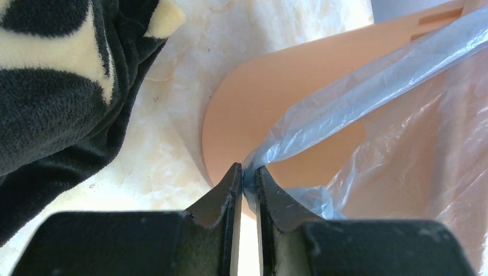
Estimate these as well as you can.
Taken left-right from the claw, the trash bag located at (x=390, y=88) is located 0.080m to the right.
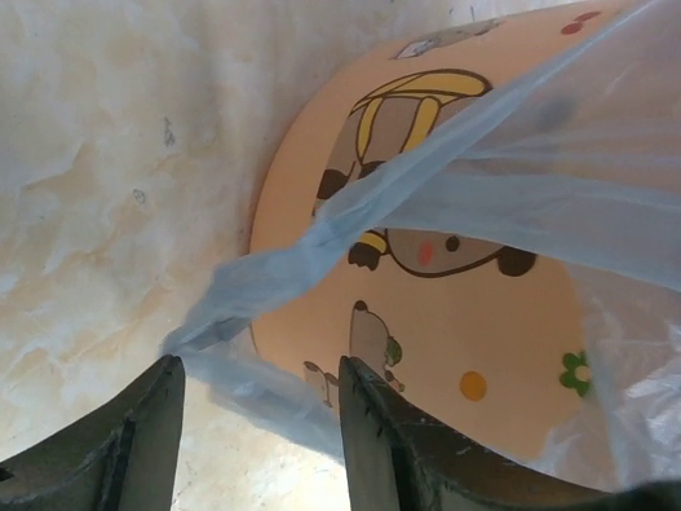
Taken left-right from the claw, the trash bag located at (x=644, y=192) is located 0.076m to the right.
